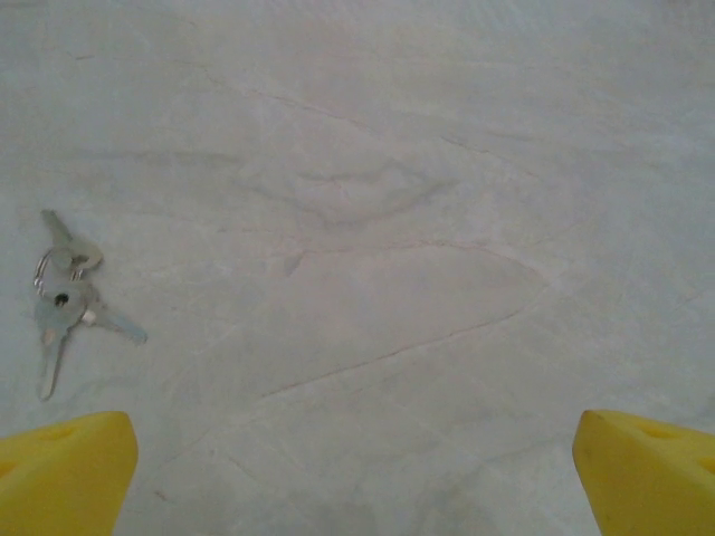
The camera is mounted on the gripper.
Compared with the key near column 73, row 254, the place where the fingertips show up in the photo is lower.
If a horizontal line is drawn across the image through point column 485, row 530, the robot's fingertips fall above it.
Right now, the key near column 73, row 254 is 6 inches from the gripper tips.
